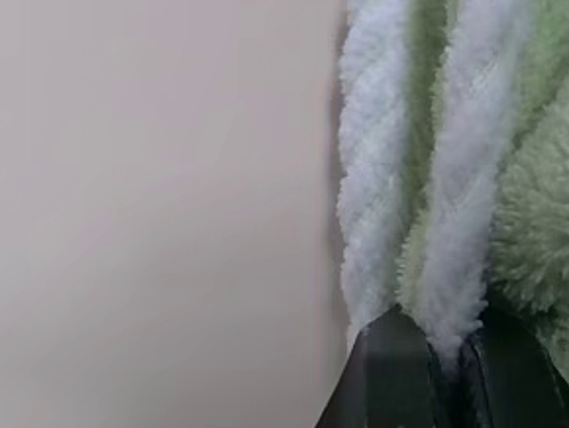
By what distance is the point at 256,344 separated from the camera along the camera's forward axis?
10.5cm

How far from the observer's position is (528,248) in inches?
3.03

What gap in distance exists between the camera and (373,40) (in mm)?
99

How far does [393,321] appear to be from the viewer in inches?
3.18

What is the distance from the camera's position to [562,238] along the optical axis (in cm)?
7.4

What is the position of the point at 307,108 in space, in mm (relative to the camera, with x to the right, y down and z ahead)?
(3, -14, 104)

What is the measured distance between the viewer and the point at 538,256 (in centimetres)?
7.6

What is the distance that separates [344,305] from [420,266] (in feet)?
0.059

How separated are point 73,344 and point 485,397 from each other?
0.245 feet

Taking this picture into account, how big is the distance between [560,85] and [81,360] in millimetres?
81

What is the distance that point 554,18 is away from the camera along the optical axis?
8.7 centimetres

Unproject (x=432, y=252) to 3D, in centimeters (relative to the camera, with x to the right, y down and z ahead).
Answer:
(1.5, 0.4, 7.9)

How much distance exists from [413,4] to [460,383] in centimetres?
4.9

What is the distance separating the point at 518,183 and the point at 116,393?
0.228 feet

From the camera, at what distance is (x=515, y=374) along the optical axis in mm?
68

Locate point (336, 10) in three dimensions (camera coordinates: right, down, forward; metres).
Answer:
(0.007, -0.026, 0.102)

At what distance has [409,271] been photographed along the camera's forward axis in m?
0.084
